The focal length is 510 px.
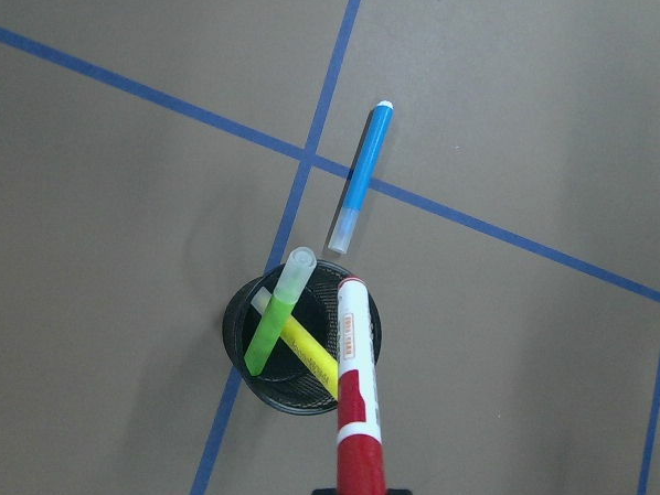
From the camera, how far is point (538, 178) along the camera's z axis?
1.581 feet

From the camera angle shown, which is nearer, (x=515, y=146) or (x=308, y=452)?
(x=308, y=452)

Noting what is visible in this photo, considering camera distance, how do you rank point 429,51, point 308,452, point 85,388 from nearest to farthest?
point 85,388 < point 308,452 < point 429,51

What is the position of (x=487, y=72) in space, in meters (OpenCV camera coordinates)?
(0.146, -0.163, 0.477)

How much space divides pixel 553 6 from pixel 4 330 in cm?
55.6

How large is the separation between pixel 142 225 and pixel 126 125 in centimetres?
7.6

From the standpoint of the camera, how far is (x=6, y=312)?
1.123 feet

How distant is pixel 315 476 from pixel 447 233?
0.227 metres

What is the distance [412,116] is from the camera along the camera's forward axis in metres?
0.449

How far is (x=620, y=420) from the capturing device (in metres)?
0.483

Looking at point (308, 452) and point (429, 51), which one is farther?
point (429, 51)

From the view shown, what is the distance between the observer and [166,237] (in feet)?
1.239

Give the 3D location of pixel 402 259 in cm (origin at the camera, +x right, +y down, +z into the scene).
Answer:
(6.1, 1.0, 43.3)

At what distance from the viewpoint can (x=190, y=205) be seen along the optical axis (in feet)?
1.263

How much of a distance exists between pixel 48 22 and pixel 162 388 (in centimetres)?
27.9

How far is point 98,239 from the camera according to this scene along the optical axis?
364mm

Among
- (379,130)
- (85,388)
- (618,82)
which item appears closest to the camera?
(85,388)

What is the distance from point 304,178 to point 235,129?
6.6 centimetres

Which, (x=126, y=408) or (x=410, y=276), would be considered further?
(x=410, y=276)

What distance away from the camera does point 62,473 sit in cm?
34.3

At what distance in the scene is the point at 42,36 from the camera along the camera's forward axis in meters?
0.366

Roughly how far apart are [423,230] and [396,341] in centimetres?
9.7

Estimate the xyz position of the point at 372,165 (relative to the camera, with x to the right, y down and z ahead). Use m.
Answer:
(0.035, -0.067, 0.419)
